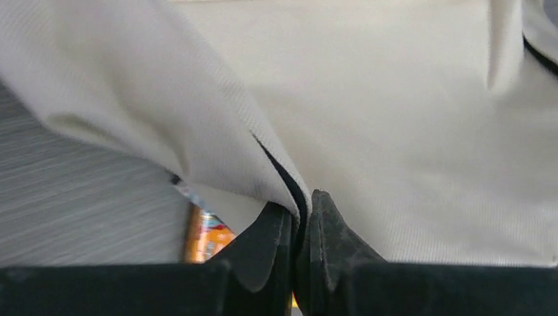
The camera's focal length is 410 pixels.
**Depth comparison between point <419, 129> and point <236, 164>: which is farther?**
Point <419, 129>.

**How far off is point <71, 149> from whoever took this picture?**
27.2 centimetres.

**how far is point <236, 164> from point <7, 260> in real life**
21.5 centimetres.

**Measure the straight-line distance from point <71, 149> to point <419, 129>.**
22.2 centimetres.

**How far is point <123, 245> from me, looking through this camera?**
29.6 centimetres.

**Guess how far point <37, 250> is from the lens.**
27.4 centimetres.

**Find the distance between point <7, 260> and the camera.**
26.8 centimetres.

